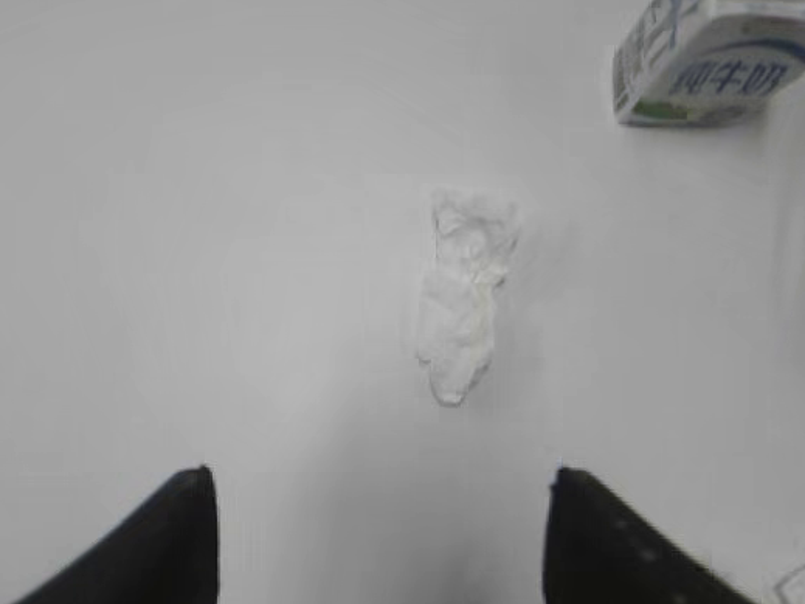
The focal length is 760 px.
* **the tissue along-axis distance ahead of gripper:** 0.231 meters
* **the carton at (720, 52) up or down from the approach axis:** up
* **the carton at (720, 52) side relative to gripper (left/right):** right
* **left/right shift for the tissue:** 0.041 meters to the right
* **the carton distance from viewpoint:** 0.314 meters
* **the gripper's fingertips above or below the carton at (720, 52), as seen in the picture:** below
